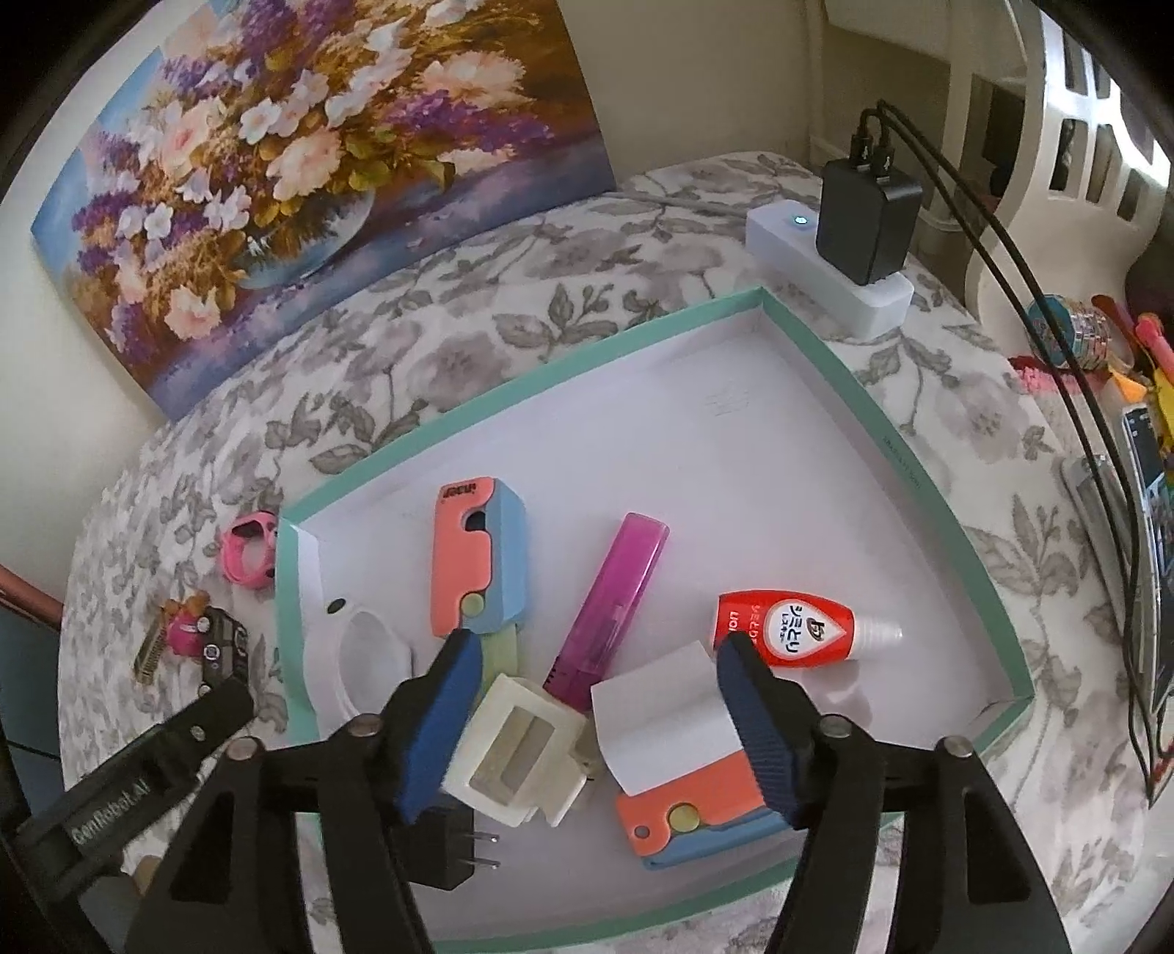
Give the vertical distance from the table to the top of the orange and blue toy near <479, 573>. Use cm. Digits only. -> 2.2
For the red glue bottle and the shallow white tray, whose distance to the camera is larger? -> shallow white tray
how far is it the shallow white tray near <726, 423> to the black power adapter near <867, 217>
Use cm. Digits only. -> 13.4
